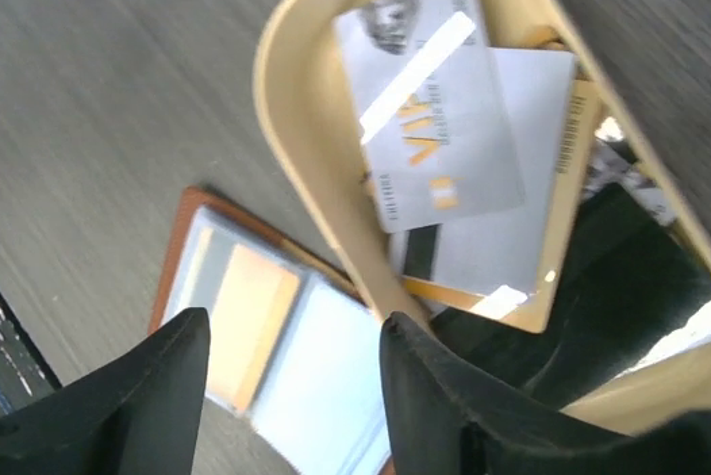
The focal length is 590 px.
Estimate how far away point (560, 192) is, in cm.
19.1
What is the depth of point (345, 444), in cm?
26.9
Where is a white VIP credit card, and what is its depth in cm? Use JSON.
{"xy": [434, 130], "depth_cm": 20.9}
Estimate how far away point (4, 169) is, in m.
0.374
